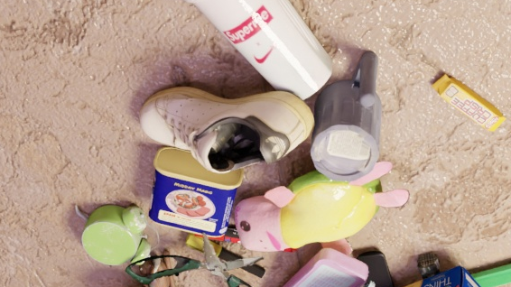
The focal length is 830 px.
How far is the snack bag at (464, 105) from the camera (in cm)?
99.1
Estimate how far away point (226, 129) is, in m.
0.941
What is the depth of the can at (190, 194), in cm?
110.1
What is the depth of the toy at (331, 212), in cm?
107.2
